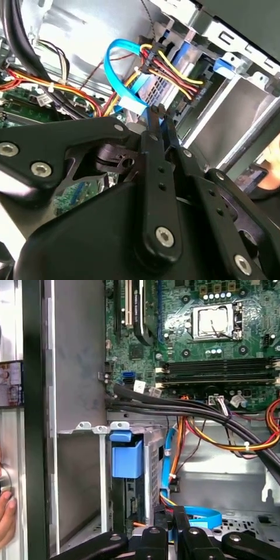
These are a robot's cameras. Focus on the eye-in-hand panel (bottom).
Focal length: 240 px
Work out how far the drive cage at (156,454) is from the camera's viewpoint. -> 243 mm, roughly.
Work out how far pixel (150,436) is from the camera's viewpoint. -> 228 mm, roughly.
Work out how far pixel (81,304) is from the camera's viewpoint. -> 299 mm, roughly.
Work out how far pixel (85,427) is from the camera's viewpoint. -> 209 mm, roughly.
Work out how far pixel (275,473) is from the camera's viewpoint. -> 212 mm, roughly.
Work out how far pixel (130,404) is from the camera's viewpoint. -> 277 mm, roughly.
